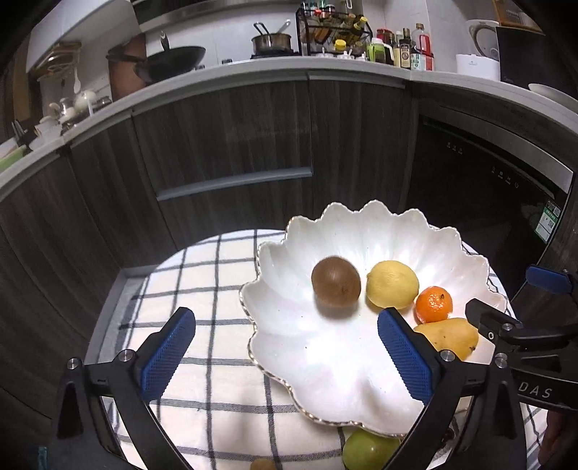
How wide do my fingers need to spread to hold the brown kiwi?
About 49 mm across.
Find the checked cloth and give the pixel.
(202, 275)
